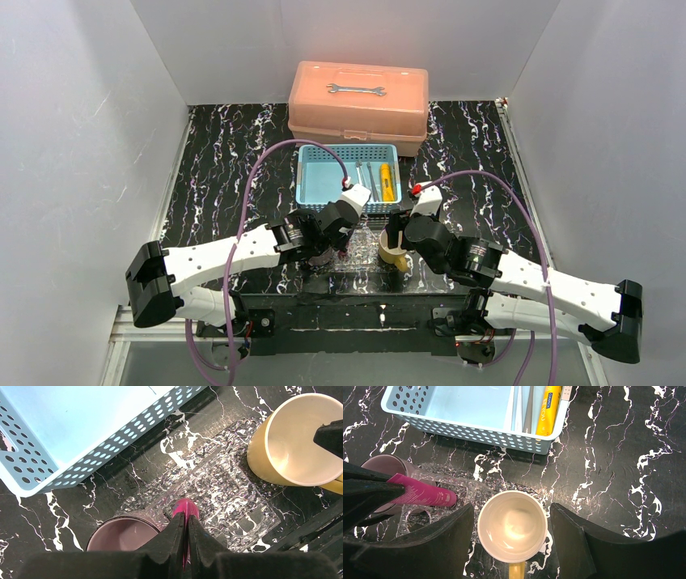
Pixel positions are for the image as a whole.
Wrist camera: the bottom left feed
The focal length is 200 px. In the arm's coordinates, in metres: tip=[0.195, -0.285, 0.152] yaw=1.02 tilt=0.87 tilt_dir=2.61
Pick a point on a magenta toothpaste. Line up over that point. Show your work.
Magenta toothpaste: pixel (185, 508)
Where the gripper would land: (185, 518)
Error right in the image ≈ 0.001 m
Error up in the image ≈ 0.009 m
Image right, in the arm's axes = (cos(yaw), sin(yaw)) = (cos(1.02), sin(1.02)) = (0.523, 0.852)
Image up, in the arm's axes = (-sin(yaw), cos(yaw)) = (-0.852, 0.523)
Move = error right × image right + error up × image up = 0.001 × (0.523, 0.852) + 0.009 × (-0.852, 0.523) = (-0.007, 0.006) m
Target = tip + move = (0.195, -0.285) + (-0.007, 0.006) = (0.188, -0.279) m
Length of the move = √((-0.007)² + 0.006²) = 0.009 m
Lined up before the move (within 0.02 m)? 0.009 < 0.02, so yes
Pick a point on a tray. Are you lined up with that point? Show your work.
Tray: pixel (227, 488)
Where the gripper would land: (185, 518)
Error right in the image ≈ 0.054 m
Error up in the image ≈ 0.026 m
Image right, in the arm's axes = (cos(yaw), sin(yaw)) = (cos(1.02), sin(1.02)) = (0.523, 0.852)
Image up, in the arm's axes = (-sin(yaw), cos(yaw)) = (-0.852, 0.523)
Move = error right × image right + error up × image up = 0.054 × (0.523, 0.852) + 0.026 × (-0.852, 0.523) = (0.006, 0.060) m
Target = tip + move = (0.195, -0.285) + (0.006, 0.060) = (0.201, -0.225) m
Length of the move = √(0.006² + 0.060²) = 0.060 m
Lined up (within 0.02 m)? 0.060 ≥ 0.02, so no
